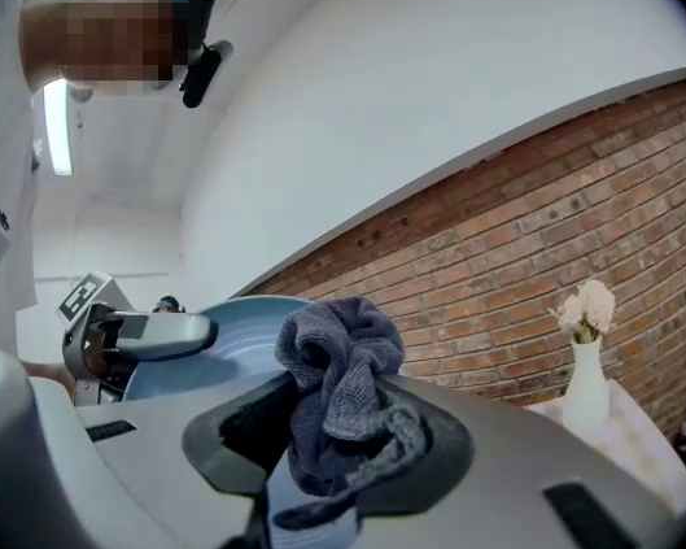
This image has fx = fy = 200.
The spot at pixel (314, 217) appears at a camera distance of 79.6 centimeters.
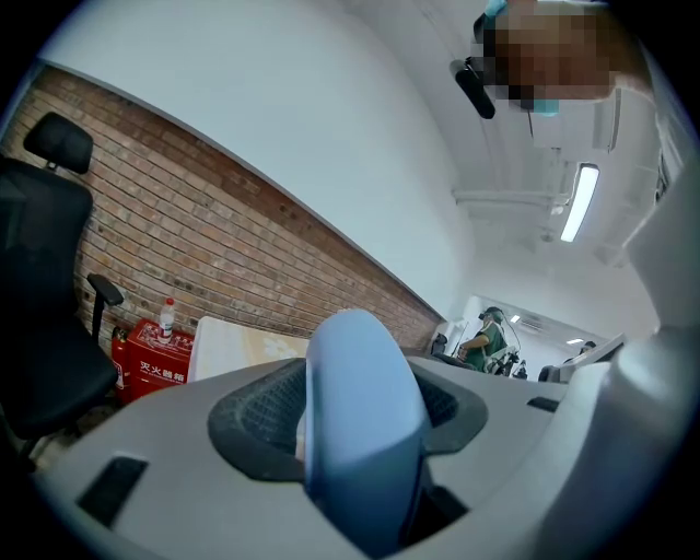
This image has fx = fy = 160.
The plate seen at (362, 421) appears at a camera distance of 6.5 centimeters.
